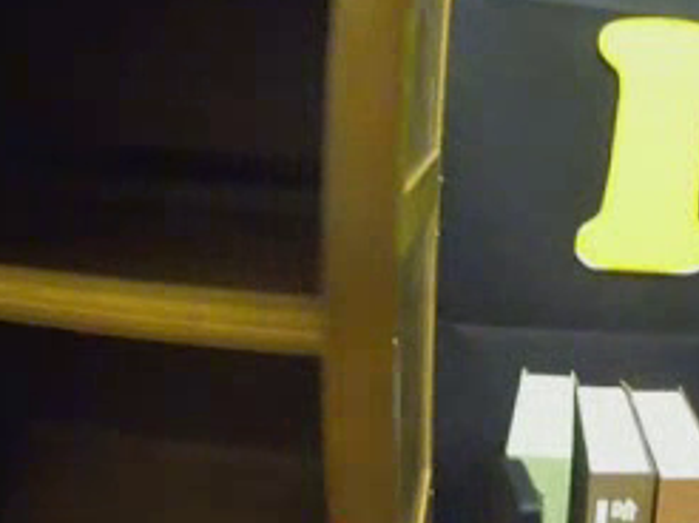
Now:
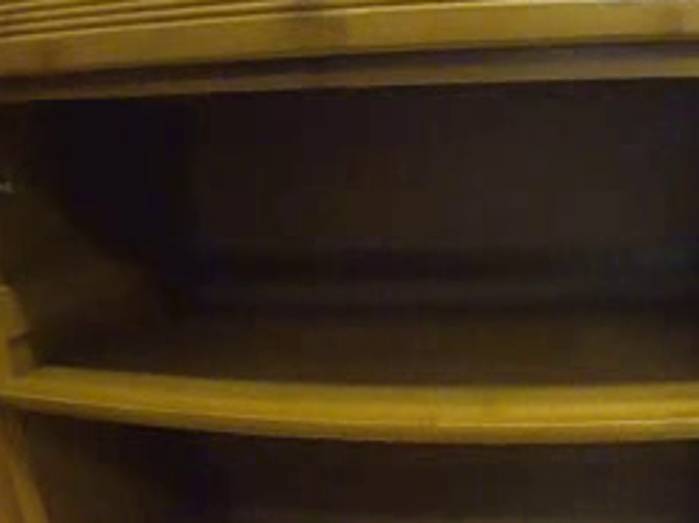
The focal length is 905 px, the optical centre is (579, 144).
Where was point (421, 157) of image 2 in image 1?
[106, 53]
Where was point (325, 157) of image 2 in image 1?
[18, 47]
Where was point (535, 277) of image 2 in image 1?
[203, 185]
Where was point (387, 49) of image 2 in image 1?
out of view
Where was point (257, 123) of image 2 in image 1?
out of view
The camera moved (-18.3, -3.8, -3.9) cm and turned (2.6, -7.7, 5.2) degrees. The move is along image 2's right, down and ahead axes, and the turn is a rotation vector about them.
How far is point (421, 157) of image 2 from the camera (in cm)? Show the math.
Same point in image 1: (106, 53)
Lens distortion: too large to triangulate
Depth ~ 82.7 cm
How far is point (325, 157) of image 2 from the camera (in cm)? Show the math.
Same point in image 1: (18, 47)
Lens distortion: too large to triangulate
Depth ~ 82.2 cm
